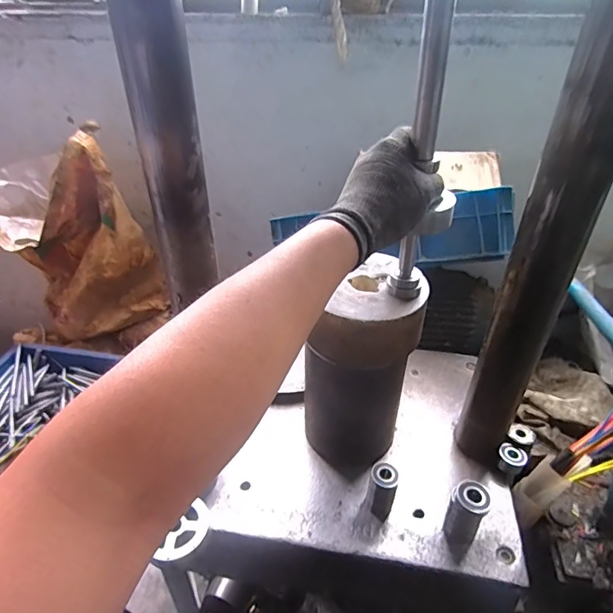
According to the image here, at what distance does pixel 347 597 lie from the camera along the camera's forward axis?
802 mm

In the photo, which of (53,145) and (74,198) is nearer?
(74,198)

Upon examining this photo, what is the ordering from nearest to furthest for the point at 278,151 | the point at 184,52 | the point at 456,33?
the point at 184,52 < the point at 456,33 < the point at 278,151

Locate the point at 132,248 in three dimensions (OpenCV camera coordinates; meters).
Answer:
(-0.446, -0.150, 1.136)

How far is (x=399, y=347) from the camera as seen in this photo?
50.2cm

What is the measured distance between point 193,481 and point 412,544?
15.03 inches

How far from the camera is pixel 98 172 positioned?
1.005 metres

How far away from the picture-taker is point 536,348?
0.516 m

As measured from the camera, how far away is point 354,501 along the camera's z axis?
1.877 ft

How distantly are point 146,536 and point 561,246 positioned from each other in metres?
0.430

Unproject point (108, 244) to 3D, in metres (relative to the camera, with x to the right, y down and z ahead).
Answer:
(-0.477, -0.149, 1.064)

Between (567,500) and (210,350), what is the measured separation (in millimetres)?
673

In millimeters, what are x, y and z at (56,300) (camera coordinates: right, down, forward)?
(-685, -17, 1210)

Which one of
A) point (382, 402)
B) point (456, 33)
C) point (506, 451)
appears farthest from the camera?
point (456, 33)

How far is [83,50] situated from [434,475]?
1.142m

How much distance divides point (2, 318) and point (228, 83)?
3.954 ft

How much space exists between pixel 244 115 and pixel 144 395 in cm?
94.4

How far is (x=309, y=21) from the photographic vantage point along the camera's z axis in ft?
2.930

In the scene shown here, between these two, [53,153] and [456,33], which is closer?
[456,33]

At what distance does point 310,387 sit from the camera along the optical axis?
588 millimetres

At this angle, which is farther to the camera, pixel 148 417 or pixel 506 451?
pixel 506 451

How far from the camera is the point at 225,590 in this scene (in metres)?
0.842

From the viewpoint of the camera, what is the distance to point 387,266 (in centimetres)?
55.6
